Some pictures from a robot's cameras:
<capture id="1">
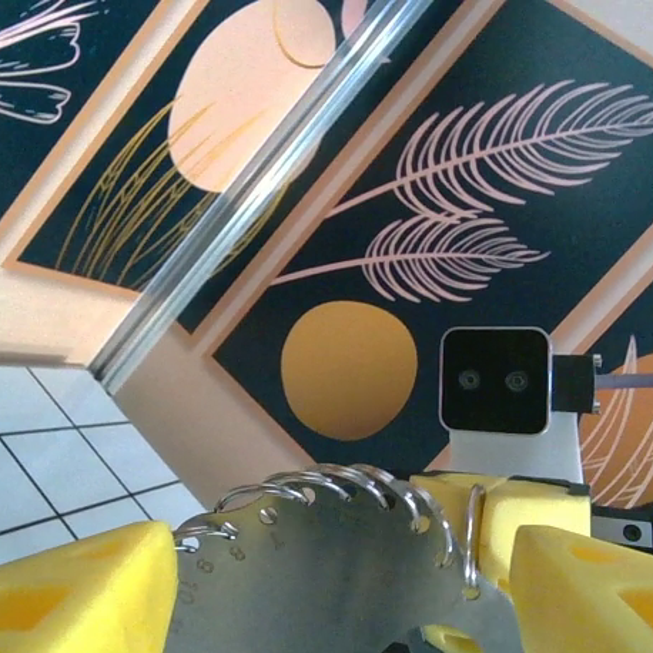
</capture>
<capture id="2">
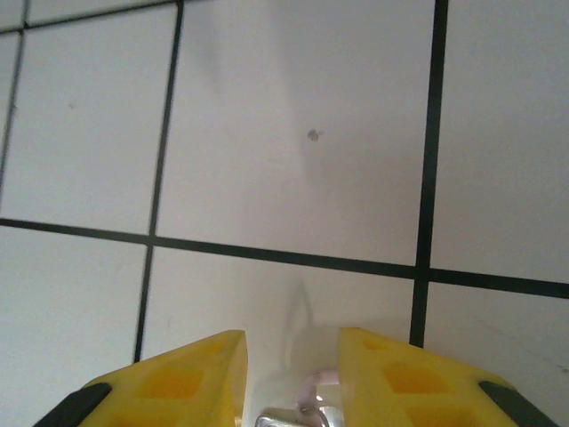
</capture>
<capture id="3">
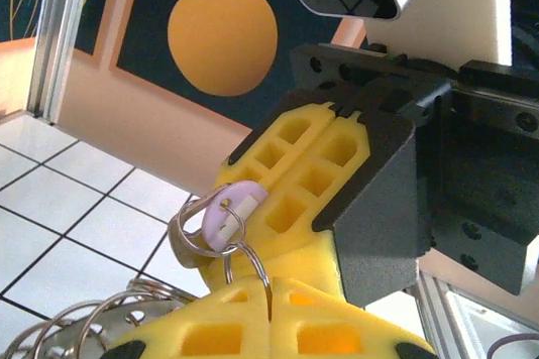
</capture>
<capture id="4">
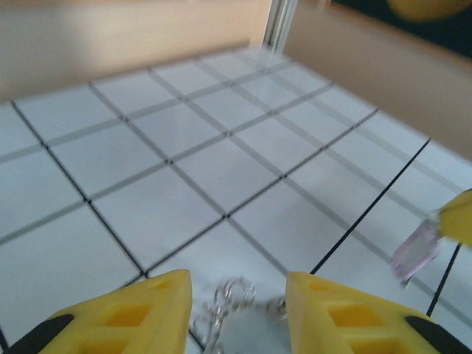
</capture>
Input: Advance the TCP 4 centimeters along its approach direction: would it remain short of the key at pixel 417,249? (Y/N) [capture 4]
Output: Y
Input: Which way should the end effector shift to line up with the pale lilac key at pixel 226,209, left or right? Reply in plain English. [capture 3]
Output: To grasp the pale lilac key at pixel 226,209, the jaws have to slide left.
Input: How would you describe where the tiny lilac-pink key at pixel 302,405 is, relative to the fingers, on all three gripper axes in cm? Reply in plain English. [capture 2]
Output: The end effector reaches the tiny lilac-pink key at pixel 302,405 with its fingertips after moving 0.4 centimeters to the right, 3.0 centimeters down and 0.5 centimeters forward.
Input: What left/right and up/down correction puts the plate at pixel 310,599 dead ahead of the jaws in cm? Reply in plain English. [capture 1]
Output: The planar move that aligns the end effector with the plate at pixel 310,599 is 0.7 centimeters to the left and 3.4 centimeters down.
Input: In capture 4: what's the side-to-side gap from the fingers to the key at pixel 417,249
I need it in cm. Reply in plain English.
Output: In the left-right direction, the key at pixel 417,249 is displaced from the claw by 12.2 centimeters to the right.
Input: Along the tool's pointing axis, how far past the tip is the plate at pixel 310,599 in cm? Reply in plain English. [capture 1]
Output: For the fingertips to be even with the plate at pixel 310,599, the arm must advance 1.8 centimeters.
